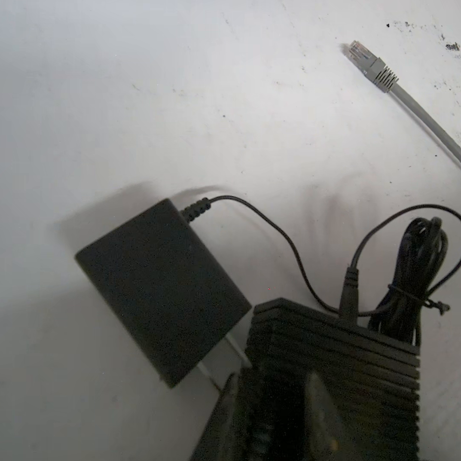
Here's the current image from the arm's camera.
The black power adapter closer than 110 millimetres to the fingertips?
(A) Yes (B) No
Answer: A
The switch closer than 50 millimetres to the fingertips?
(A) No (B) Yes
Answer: B
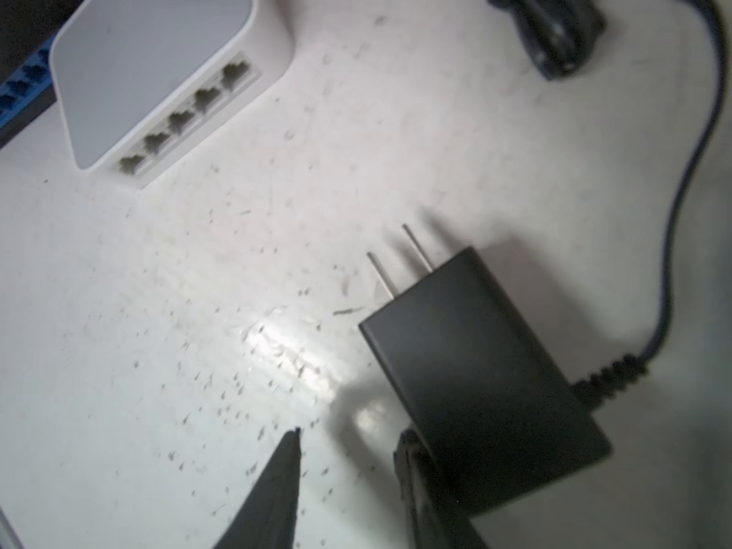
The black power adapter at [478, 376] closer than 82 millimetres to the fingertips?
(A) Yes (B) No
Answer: A
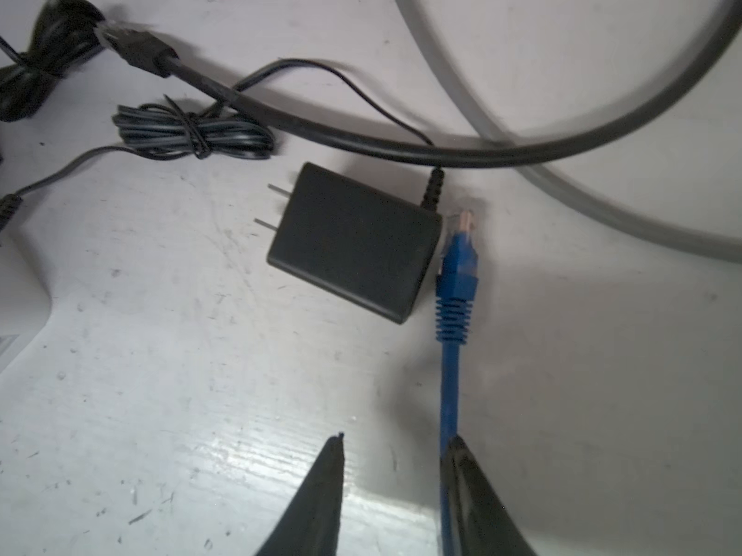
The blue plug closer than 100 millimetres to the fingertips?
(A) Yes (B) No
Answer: A
